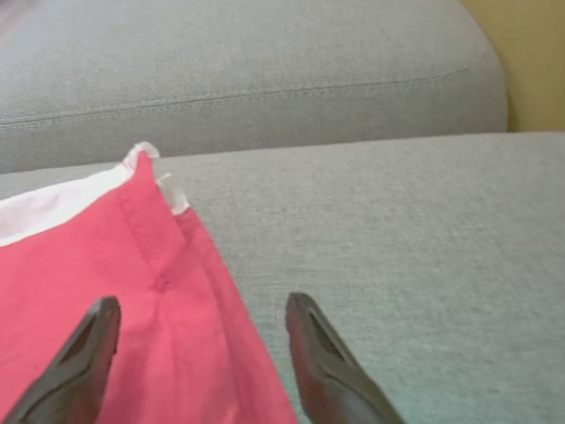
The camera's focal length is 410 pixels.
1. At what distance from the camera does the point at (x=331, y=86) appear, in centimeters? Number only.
39.0
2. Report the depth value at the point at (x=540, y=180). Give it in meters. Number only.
0.224
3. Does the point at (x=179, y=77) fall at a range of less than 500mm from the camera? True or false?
true
